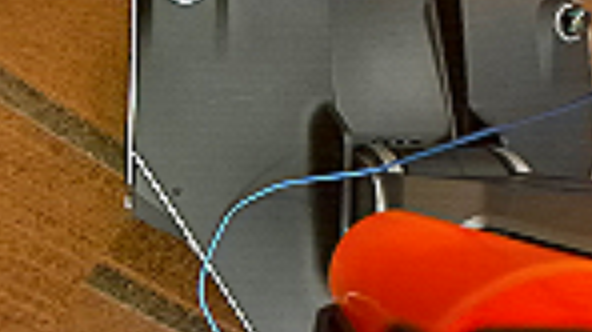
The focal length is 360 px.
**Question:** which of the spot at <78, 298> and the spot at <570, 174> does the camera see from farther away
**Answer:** The spot at <78, 298>.

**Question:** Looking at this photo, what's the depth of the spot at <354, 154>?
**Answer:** 38.4 centimeters.

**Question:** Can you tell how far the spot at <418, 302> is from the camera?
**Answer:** 10.1 centimeters.

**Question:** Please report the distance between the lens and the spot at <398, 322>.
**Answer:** 10.0 centimeters.

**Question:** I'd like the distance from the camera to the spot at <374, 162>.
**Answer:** 34.8 centimeters.

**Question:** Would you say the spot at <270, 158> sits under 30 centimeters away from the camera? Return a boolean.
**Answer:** False

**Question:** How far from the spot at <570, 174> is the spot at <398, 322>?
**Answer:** 57.7 centimeters.

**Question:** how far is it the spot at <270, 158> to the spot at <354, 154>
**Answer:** 8.9 centimeters.

